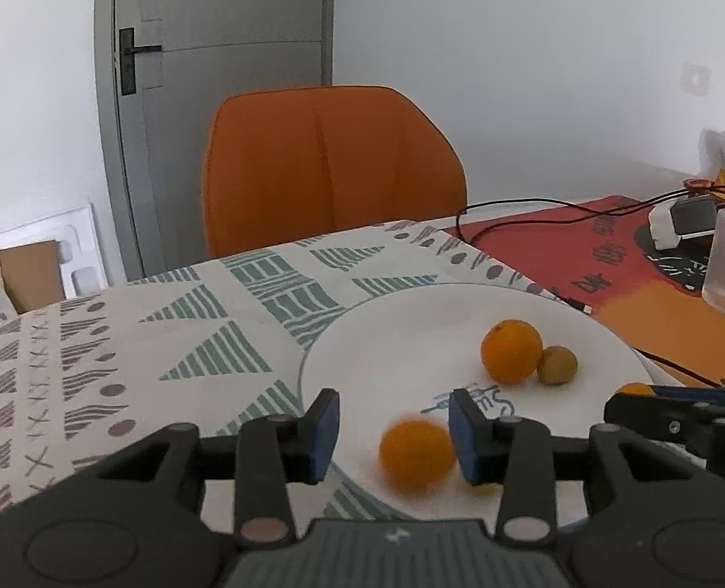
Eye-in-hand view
Estimate how far from the lens the spot at pixel [163, 305] is.
=> 37.1 centimeters.
Judging from the image, how far is the spot at pixel [219, 31] from the spot at pixel [163, 305]?
=> 136.2 centimeters.
Distance of the spot at pixel [219, 31] from the lens?
=> 131.6 centimeters.
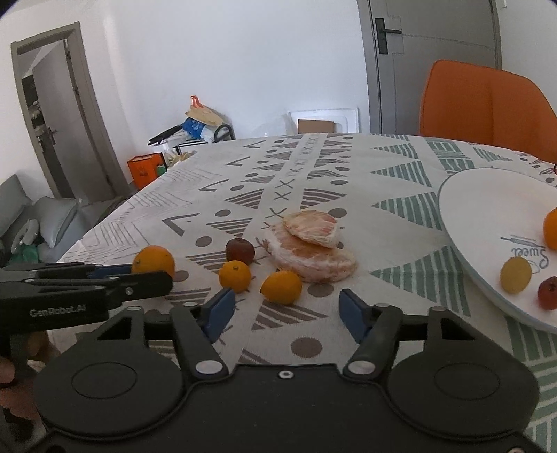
Estimate how far from the lens the spot at pixel [456, 288] is.
=> 15.5 centimeters.
Judging from the image, how far is the spot at pixel [426, 270] from the spot at pixel [357, 110]?
=> 153.4 centimeters.
Distance of the spot at pixel [151, 301] from the lens?
=> 19.6 centimeters.
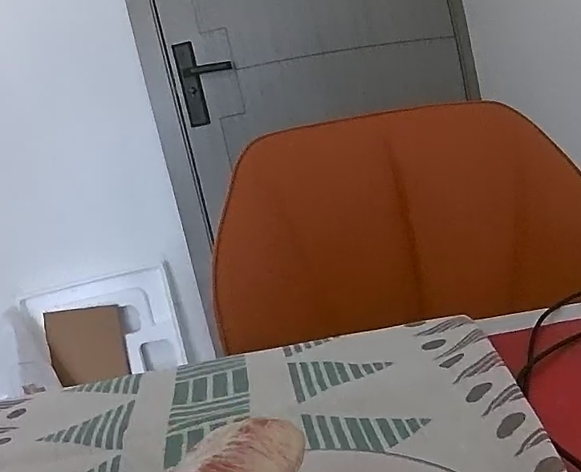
Estimate how far from the lens the spot at pixel [356, 274] is.
=> 68.7 centimeters.
Judging from the image, how far is the spot at pixel [347, 178] from the spot at pixel [207, 464]?
=> 60.8 centimeters.
Distance of the spot at pixel [83, 464] from the lens?
=> 34.3 centimeters.
